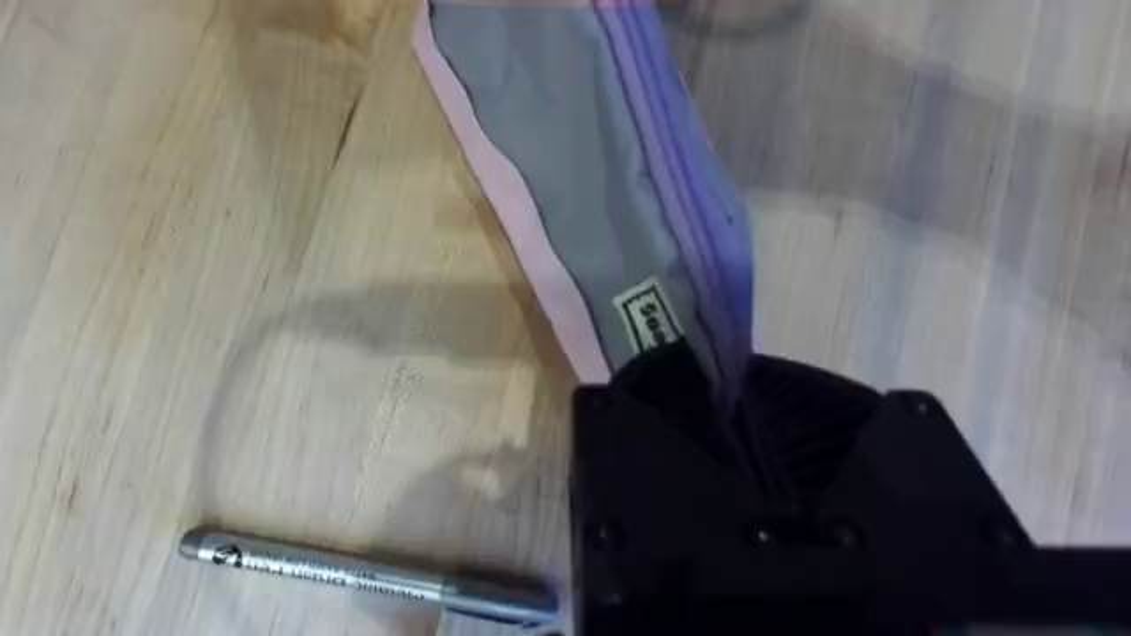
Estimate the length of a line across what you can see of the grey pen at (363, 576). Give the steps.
Real size ≈ 14.1 cm
Edges: (181, 544), (556, 610)
Size in the image = sqrt((556 - 181)^2 + (610 - 544)^2) = 381 px
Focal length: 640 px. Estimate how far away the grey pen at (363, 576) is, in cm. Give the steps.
Distance from the camera = focal length * real size / size in the image = 640 * 14.1 / 381 = 23.7 cm
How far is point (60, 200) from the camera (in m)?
0.25
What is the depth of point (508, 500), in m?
0.26
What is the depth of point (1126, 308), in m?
0.29
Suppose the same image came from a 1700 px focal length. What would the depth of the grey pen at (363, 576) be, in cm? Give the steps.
Distance from the camera = focal length * real size / size in the image = 1700 * 14.1 / 381 = 62.9 cm
